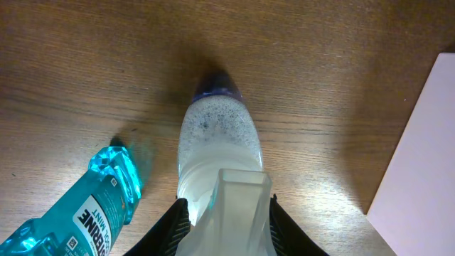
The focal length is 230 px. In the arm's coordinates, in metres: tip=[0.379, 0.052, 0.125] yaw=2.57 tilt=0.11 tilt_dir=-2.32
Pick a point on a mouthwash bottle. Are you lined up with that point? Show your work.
Mouthwash bottle: pixel (76, 230)
Spot straight below the gripper: (224, 116)
Offset right in the picture: about -0.093 m
Offset up in the picture: about -0.046 m
Picture right, in the arm's axes = (cos(yaw), sin(yaw)) = (cos(2.57), sin(2.57)) = (-0.841, 0.541)
Picture up, in the arm's axes = (-sin(yaw), cos(yaw)) = (-0.541, -0.841)
Move = offset right * picture right + offset up * picture up = -0.093 * (-0.841, 0.541) + (-0.046) * (-0.541, -0.841) = (0.103, -0.012) m
New position = tip + move = (0.379, 0.052) + (0.103, -0.012) = (0.482, 0.040) m
Length of the move = sqrt(0.103^2 + (-0.012)^2) = 0.104 m
Lined up (within 0.02 m)? 0.104 >= 0.02, so no
